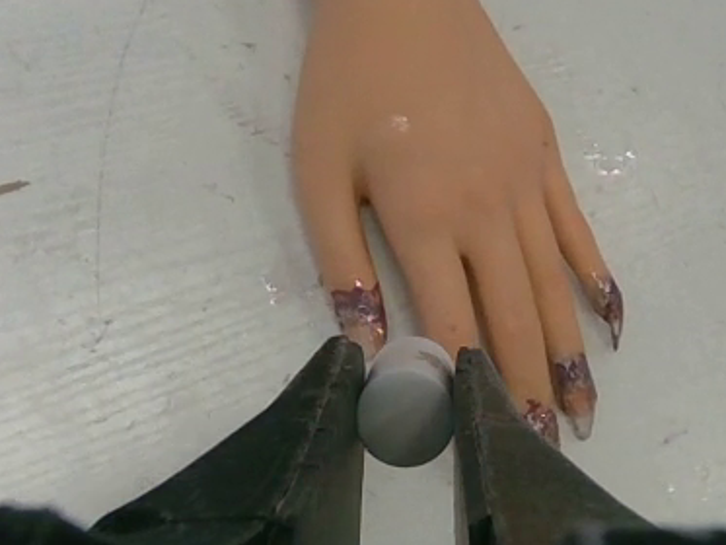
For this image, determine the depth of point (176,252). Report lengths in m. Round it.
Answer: 0.28 metres
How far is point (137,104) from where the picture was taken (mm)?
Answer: 281 millimetres
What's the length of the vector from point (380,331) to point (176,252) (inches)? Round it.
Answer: 3 inches
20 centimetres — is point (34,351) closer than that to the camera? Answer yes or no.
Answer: no
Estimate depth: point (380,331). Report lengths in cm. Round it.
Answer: 27 centimetres
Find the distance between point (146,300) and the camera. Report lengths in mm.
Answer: 271 millimetres
